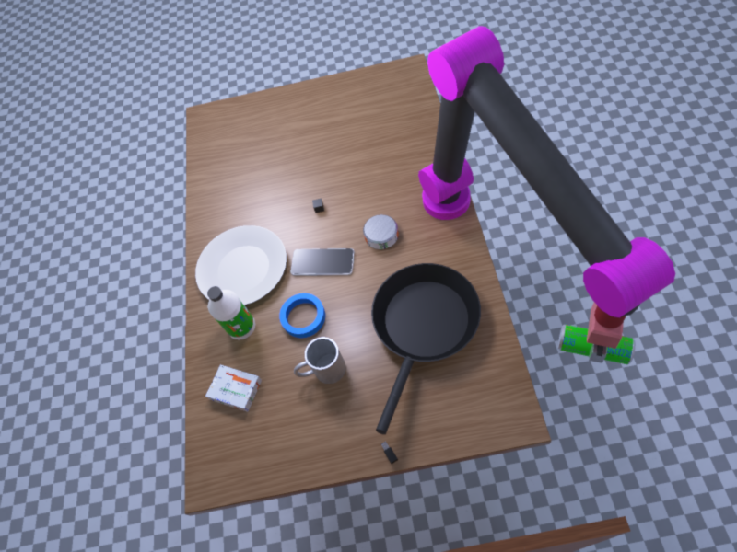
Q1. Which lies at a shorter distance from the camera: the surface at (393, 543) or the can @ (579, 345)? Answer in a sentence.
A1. It's the can @ (579, 345).

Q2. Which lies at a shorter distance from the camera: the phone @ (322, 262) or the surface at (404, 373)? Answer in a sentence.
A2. It's the surface at (404, 373).

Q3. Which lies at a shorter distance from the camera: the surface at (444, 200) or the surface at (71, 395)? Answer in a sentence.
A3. It's the surface at (444, 200).

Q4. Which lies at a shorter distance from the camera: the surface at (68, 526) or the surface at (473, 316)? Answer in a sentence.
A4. It's the surface at (473, 316).

